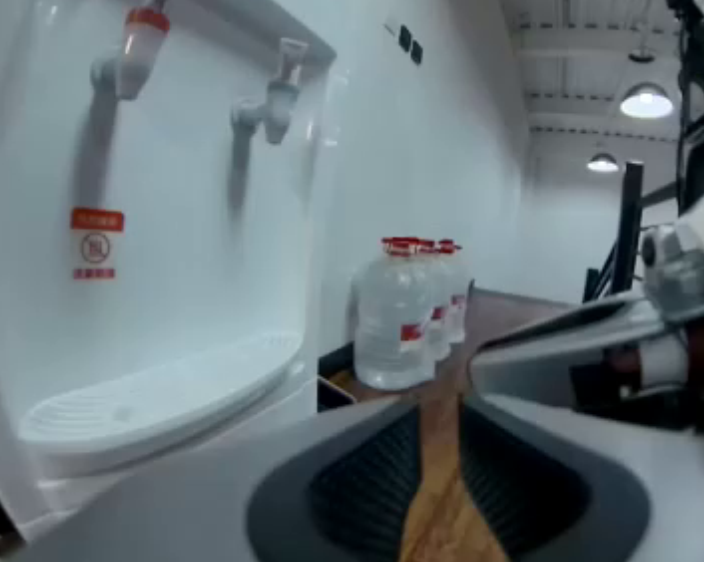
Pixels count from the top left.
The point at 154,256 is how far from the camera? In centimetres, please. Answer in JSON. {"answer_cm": 19.9}
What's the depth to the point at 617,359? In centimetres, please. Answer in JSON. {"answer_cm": 9.2}
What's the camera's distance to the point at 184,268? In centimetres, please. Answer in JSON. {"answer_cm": 22.0}
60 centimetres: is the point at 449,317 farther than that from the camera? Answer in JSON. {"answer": true}
